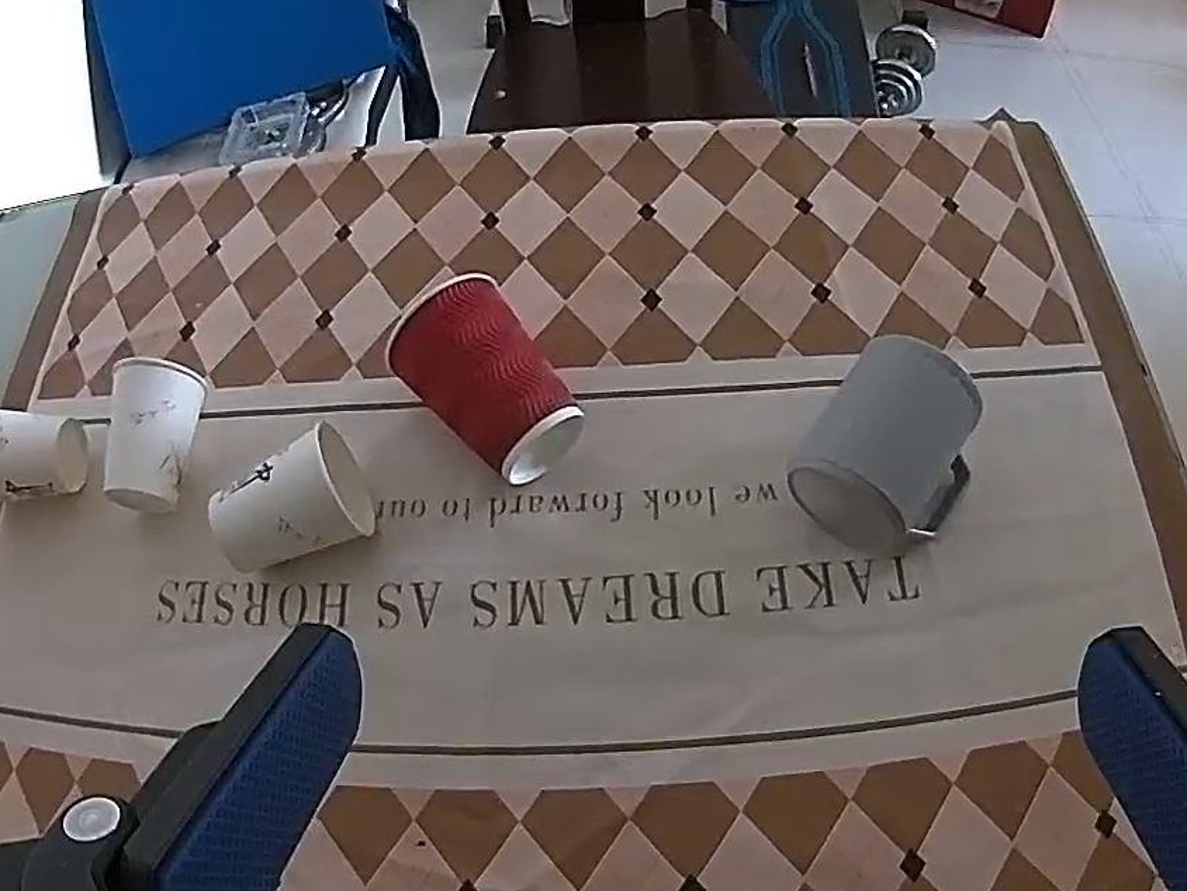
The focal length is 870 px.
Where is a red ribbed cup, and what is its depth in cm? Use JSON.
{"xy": [462, 352], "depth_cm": 49.6}
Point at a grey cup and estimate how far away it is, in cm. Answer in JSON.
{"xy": [876, 473], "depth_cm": 46.4}
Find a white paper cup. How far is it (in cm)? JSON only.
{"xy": [158, 397], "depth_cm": 48.8}
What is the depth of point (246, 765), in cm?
7.8
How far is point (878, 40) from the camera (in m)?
1.831
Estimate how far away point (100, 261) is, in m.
0.621
